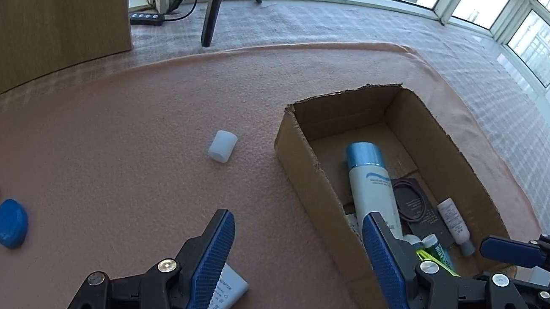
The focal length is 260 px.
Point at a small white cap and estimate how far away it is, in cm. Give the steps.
Location: (225, 140)
Edge pixels: (215, 160), (229, 132)
Size in pixels = sqrt((229 - 215)^2 + (160 - 132)^2) = 31 px
Actual size: about 3.1 cm
Depth = focal length * actual size / size in pixels = 260 * 3.1 / 31 = 26.0 cm
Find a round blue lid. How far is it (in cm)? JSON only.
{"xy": [361, 153], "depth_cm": 24.8}
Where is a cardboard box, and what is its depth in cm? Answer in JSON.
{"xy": [387, 115], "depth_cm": 32.3}
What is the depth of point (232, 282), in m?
0.17
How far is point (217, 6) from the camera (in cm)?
32.5
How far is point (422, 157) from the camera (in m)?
0.29
